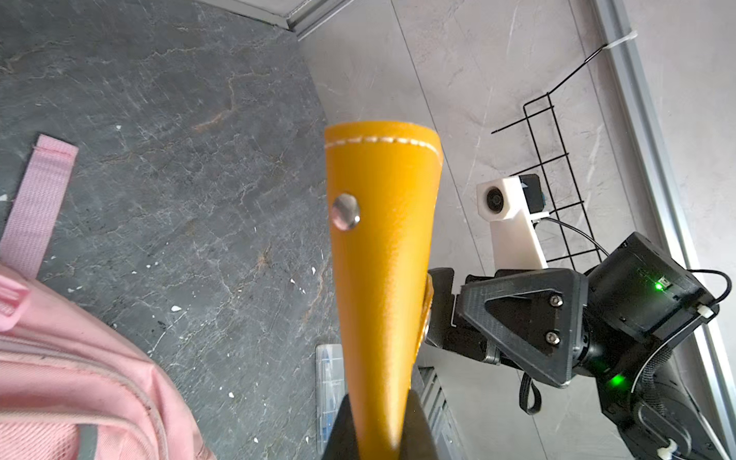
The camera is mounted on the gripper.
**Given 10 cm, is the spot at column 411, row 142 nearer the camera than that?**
Yes

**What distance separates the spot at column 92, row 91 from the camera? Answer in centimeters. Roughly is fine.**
Estimated at 34 cm.

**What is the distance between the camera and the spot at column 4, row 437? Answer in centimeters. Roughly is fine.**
The depth is 18 cm.

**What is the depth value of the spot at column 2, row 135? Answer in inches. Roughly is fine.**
It's 11 in away.

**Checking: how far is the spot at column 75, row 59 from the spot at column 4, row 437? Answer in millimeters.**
Just about 309 mm.

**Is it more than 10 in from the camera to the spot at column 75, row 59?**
Yes

